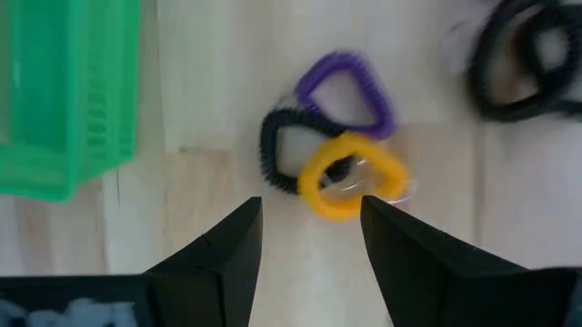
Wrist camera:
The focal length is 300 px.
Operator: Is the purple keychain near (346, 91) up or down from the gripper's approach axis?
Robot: up
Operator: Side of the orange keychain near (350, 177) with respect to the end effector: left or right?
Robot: right
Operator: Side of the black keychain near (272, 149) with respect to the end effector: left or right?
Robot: left
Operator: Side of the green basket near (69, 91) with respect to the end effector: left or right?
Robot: left
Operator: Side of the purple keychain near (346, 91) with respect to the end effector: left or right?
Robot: right
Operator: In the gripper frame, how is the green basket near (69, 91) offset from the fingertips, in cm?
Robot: left 10.6 cm; up 4.0 cm; forward 3.3 cm
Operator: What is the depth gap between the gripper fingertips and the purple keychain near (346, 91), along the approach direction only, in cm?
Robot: 6.8 cm
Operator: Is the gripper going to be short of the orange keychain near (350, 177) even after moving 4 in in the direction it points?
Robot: no
